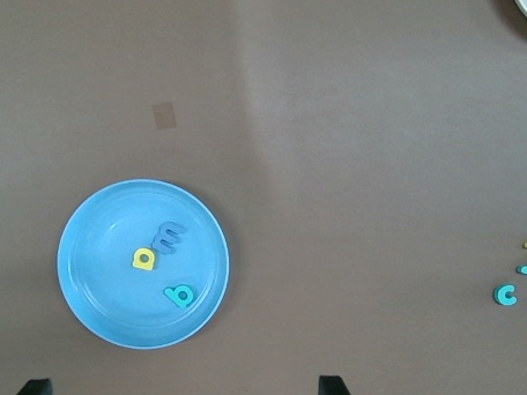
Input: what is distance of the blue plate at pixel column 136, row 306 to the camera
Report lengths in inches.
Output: 21.3
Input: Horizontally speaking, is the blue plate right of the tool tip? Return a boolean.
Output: false
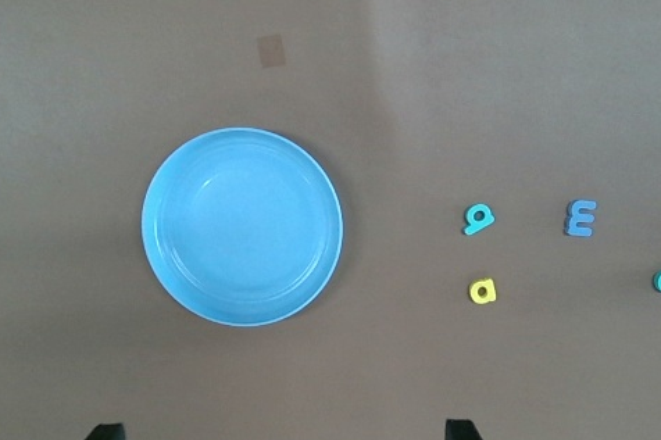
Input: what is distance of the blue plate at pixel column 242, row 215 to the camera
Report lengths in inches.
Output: 21.5
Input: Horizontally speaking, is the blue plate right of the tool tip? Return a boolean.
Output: false
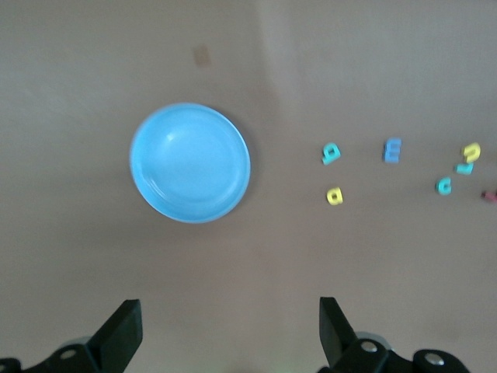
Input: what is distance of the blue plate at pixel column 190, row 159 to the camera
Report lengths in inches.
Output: 20.3
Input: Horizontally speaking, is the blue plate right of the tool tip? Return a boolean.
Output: false
